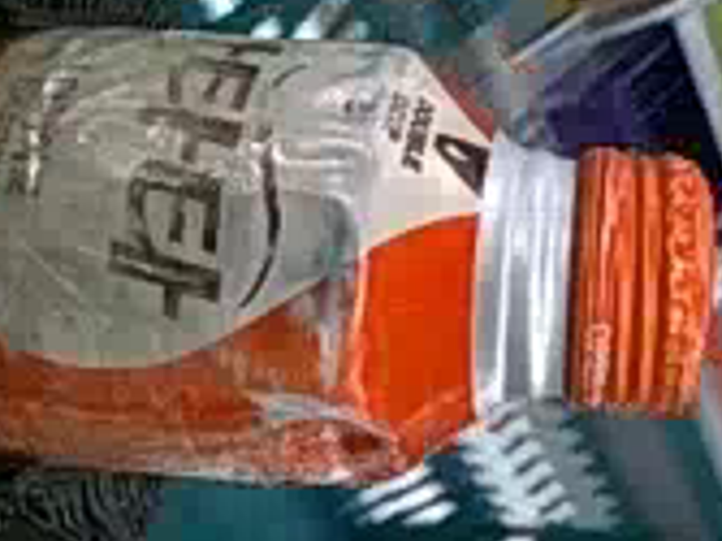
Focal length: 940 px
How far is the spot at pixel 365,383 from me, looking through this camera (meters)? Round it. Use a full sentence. Measured from the camera, the spot at pixel 365,383 is 0.12 m away.
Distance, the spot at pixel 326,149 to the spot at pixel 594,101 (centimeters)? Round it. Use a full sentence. distance from the spot at pixel 326,149 to the spot at pixel 594,101 is roughly 162 cm
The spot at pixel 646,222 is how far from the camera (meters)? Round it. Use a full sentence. Seen from the camera, the spot at pixel 646,222 lies at a depth of 0.13 m.
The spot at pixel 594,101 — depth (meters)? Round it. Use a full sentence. The spot at pixel 594,101 has a depth from the camera of 1.66 m.
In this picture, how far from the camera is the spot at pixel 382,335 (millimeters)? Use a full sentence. The z-distance from the camera to the spot at pixel 382,335 is 125 mm.
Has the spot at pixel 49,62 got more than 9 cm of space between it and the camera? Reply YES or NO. YES.
